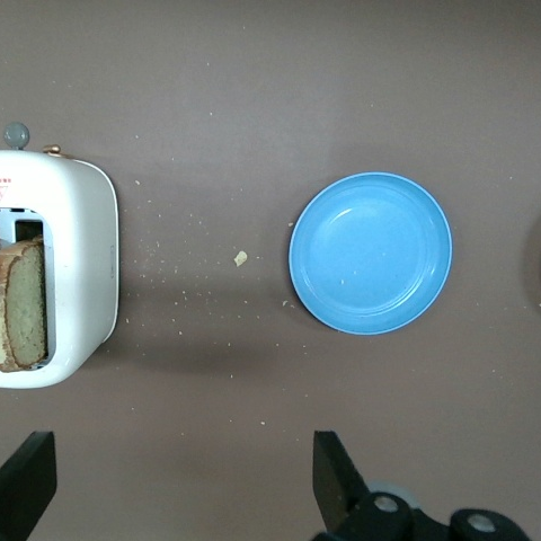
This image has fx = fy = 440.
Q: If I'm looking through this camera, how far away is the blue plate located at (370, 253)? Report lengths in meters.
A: about 0.544 m
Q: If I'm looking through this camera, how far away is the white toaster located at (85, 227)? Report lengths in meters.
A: about 0.406 m
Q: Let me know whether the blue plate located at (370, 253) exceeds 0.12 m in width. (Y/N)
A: Y
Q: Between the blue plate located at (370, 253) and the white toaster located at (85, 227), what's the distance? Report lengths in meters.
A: about 0.344 m
